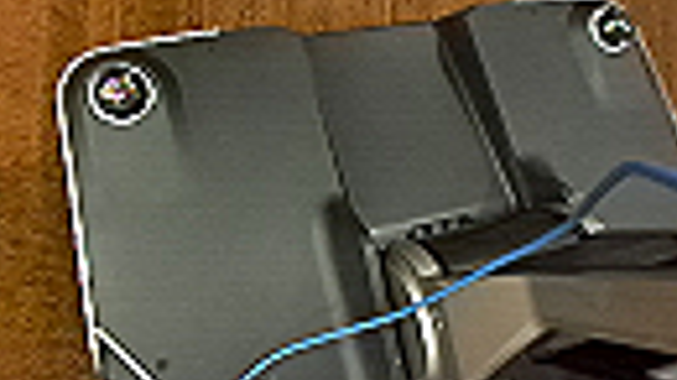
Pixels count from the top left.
viewer distance to point column 7, row 361 = 61.4 cm
point column 164, row 184 distance from viewpoint = 41.0 cm
distance from point column 346, row 330 to point column 101, row 257 = 20.9 cm
point column 585, row 137 vs point column 101, row 257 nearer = point column 101, row 257
distance camera to point column 346, row 330 = 36.2 cm
Distance (point column 80, row 7, point column 585, row 137) = 70.4 cm
